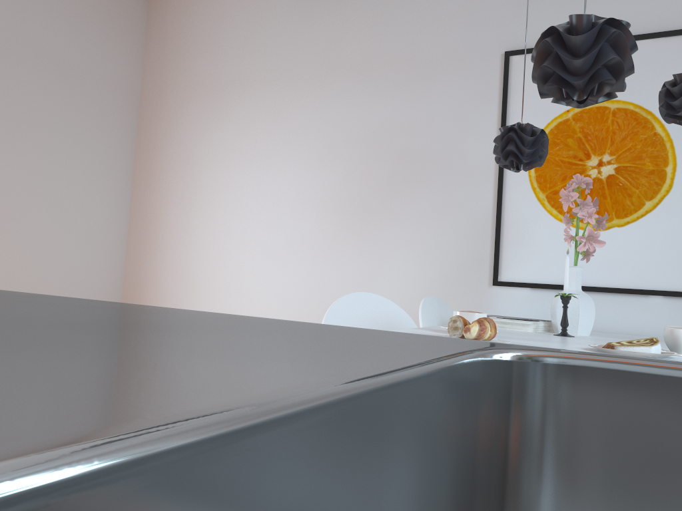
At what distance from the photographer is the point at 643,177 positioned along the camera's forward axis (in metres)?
2.34

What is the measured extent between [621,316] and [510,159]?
930 millimetres

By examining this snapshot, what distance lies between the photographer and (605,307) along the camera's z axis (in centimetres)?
238

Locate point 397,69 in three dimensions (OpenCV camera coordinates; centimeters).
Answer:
(36, -89, 291)

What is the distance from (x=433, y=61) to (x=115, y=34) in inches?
77.7

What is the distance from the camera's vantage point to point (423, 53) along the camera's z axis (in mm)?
2852

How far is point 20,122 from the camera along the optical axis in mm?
3046

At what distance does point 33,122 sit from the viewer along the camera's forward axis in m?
3.11

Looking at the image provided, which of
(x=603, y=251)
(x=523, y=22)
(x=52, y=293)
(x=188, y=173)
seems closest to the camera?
(x=603, y=251)

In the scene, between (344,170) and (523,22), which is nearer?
(523,22)

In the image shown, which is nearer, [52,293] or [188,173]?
[52,293]

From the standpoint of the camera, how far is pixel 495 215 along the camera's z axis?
2.62m

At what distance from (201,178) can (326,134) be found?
84cm

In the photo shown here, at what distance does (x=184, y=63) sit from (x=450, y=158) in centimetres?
181

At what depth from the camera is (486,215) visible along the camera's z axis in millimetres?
2639

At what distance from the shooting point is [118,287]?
3646mm

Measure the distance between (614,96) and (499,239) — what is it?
86 cm

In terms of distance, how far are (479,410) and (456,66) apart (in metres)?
2.78

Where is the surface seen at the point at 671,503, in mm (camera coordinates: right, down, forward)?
(117, 86, 199)

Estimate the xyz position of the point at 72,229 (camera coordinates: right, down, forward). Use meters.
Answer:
(-1.42, -0.11, 3.34)

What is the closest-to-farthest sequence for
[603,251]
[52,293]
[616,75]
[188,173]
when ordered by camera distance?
1. [616,75]
2. [603,251]
3. [52,293]
4. [188,173]

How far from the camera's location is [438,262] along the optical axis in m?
2.72
